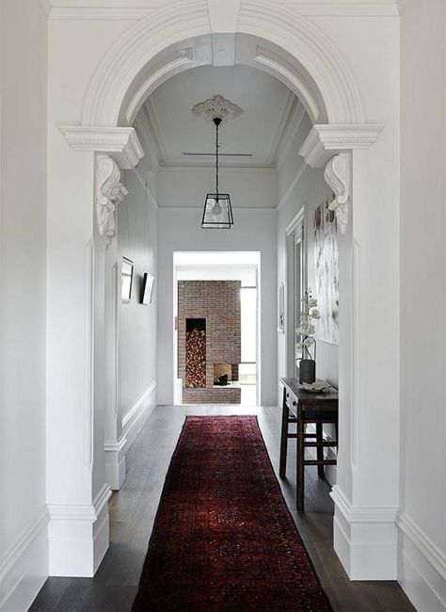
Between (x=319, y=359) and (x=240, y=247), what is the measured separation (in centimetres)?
353

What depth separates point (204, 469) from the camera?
14.7 ft

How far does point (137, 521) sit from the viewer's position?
3.33 metres

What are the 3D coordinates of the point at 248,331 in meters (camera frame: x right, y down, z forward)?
(0.65, 0.65, 13.64)

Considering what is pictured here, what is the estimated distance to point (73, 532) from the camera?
8.50 feet

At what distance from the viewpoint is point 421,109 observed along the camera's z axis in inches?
94.7

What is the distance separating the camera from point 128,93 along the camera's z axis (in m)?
2.76

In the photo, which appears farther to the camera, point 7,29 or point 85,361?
point 85,361

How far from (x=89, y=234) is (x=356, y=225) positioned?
1.28 m

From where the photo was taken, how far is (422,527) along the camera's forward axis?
2.32 m

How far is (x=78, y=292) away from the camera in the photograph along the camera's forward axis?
2629 millimetres

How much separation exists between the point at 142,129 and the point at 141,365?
8.64 ft

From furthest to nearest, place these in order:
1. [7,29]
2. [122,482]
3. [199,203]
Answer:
[199,203] → [122,482] → [7,29]

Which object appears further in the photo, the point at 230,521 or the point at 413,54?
the point at 230,521

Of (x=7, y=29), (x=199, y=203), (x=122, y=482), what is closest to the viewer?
(x=7, y=29)

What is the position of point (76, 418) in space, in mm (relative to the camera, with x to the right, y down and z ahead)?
(-704, 541, 2629)

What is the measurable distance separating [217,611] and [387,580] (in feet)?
2.72

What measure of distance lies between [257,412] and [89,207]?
5098mm

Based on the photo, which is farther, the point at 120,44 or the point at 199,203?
the point at 199,203

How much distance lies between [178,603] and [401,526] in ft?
3.48

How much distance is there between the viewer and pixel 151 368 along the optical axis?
23.6 ft

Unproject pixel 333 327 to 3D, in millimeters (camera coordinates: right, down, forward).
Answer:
(838, 160, 4141)

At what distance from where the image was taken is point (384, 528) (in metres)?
2.58
